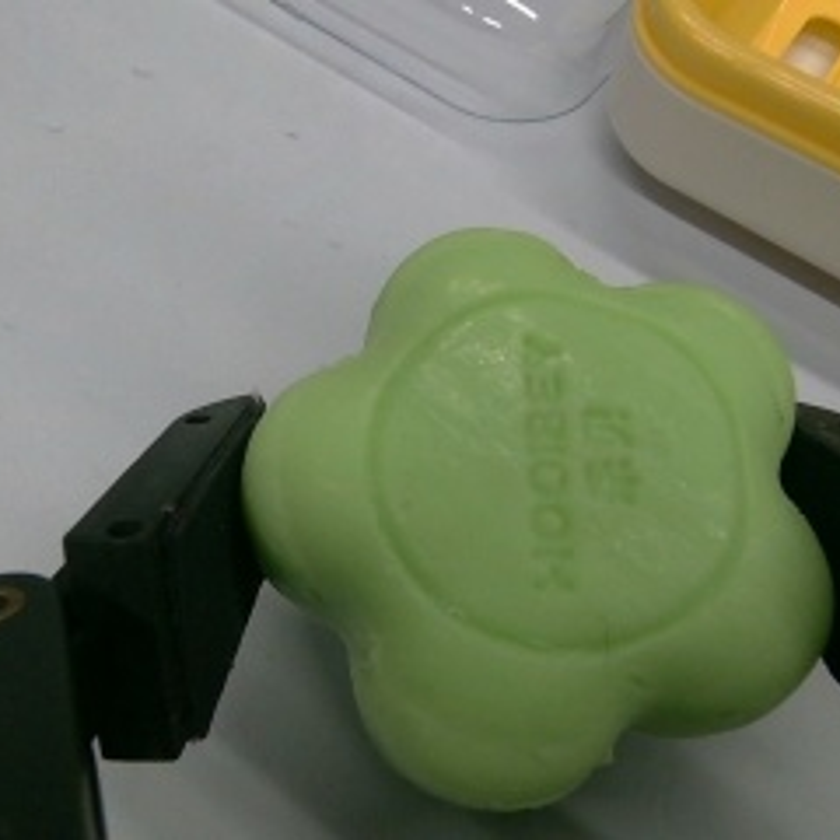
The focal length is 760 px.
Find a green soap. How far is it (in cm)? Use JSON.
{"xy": [540, 509], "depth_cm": 7.0}
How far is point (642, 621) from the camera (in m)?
0.068
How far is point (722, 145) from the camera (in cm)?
13.1
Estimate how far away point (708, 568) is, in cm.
6.9
